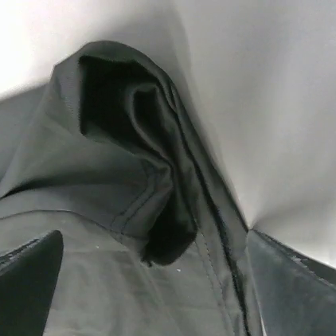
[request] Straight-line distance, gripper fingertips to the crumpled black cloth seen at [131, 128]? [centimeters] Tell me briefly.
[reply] 5 cm.
